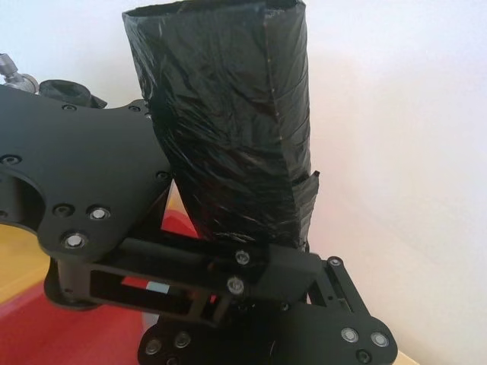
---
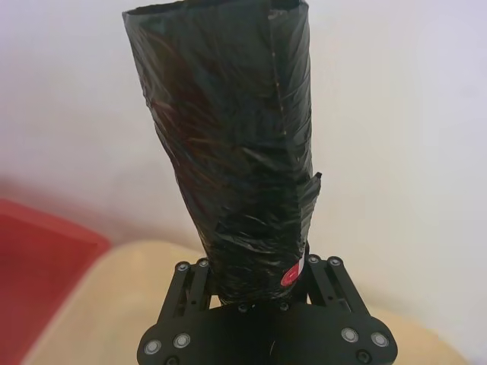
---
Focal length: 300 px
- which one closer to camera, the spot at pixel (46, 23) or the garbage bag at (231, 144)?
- the garbage bag at (231, 144)
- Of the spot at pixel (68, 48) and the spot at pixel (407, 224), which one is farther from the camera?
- the spot at pixel (407, 224)
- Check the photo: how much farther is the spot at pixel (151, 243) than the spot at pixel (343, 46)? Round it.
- 0.08 m
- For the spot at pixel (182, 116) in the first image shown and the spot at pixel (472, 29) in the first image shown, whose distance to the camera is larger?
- the spot at pixel (472, 29) in the first image shown
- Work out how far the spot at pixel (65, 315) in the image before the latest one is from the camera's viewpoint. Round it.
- 0.24 m
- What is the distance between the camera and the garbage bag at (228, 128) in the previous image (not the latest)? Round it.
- 0.08 m
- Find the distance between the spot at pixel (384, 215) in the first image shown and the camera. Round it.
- 0.24 m
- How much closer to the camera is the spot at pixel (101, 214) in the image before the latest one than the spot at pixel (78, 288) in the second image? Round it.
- 0.13 m
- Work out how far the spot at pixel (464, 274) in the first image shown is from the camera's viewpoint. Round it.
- 0.22 m
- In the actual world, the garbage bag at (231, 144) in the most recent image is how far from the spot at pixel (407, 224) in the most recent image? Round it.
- 0.23 m
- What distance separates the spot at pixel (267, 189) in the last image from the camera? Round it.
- 0.09 m
